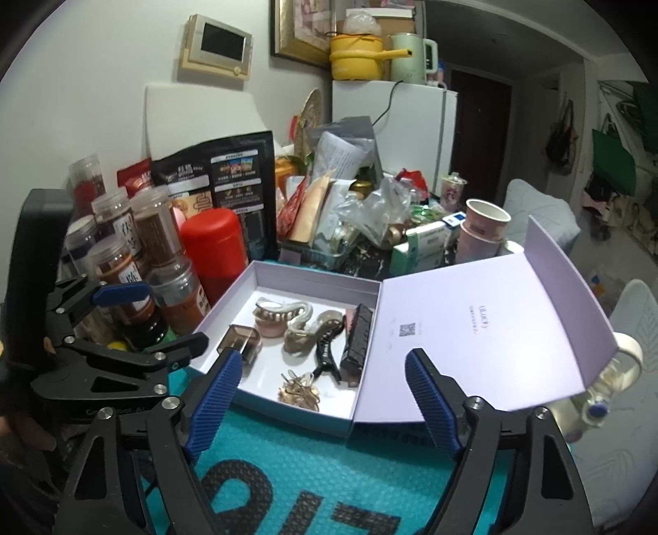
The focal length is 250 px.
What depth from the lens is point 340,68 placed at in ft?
2.453

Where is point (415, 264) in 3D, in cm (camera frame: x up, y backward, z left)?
(3.2, -45.7, -17.4)

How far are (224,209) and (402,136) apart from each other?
32.20 inches

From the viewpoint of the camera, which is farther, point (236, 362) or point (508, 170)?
point (508, 170)

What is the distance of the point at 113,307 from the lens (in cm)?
27.8

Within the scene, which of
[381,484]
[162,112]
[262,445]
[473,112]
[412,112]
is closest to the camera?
[381,484]

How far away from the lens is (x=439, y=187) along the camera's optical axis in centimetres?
93.6

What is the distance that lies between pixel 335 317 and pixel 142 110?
534mm

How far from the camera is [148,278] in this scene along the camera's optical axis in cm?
30.2

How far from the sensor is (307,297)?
0.434 metres

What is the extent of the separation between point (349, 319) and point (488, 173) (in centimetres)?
380.3

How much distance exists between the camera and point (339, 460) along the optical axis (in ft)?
0.742

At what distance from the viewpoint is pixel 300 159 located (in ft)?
2.084

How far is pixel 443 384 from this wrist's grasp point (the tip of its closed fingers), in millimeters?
63

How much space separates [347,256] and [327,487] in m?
0.411

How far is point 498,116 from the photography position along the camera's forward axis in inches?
91.48

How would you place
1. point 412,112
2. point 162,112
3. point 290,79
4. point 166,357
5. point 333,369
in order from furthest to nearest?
point 412,112
point 290,79
point 162,112
point 333,369
point 166,357

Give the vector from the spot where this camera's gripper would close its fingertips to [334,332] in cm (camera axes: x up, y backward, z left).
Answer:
(-3.8, -23.1, -1.4)

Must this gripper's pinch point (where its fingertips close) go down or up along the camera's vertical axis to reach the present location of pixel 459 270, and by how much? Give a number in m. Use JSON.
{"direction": "up", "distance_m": 0.050}

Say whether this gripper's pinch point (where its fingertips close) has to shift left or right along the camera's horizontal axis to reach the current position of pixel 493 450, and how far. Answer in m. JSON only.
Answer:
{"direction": "right", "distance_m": 0.049}

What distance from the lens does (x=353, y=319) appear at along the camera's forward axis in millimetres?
360

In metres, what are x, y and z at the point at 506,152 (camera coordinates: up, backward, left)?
(1.799, -2.516, -2.545)

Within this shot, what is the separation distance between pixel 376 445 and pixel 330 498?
0.267 ft

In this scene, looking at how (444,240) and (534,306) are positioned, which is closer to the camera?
(534,306)

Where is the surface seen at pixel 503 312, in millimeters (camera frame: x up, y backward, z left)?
(-35, -223, -196)

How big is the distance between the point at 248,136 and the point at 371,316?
377 mm

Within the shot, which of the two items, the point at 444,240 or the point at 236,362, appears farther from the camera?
the point at 444,240
